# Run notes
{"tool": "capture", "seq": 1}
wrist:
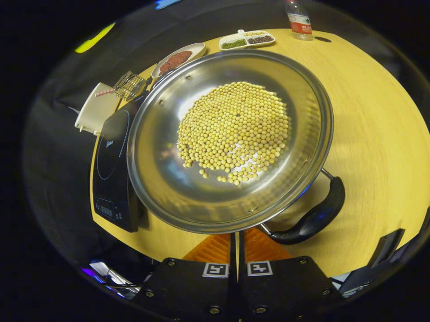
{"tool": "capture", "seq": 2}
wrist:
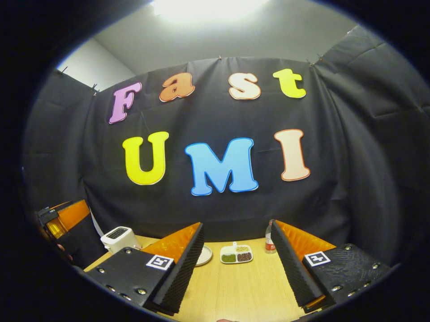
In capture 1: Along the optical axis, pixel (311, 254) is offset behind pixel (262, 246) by 1.3 in.
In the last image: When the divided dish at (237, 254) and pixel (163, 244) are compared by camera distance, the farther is the divided dish at (237, 254).
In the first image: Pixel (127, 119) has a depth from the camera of 11.2 in.
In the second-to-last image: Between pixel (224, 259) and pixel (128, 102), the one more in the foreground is pixel (224, 259).
